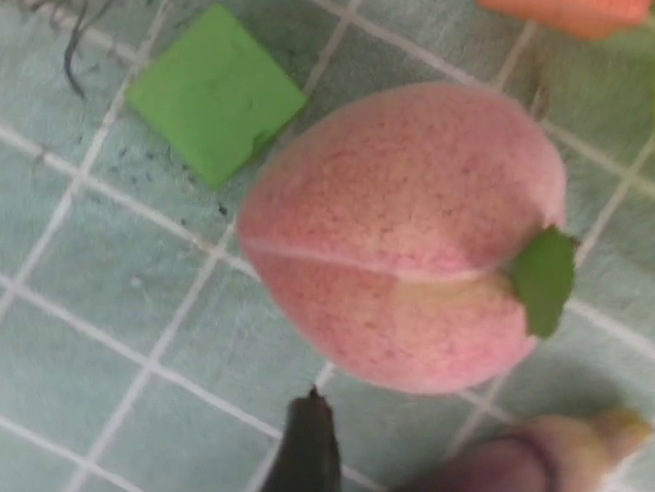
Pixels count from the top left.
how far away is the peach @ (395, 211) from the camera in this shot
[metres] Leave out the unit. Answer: 0.180
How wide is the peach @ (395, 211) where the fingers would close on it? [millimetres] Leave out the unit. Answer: 73
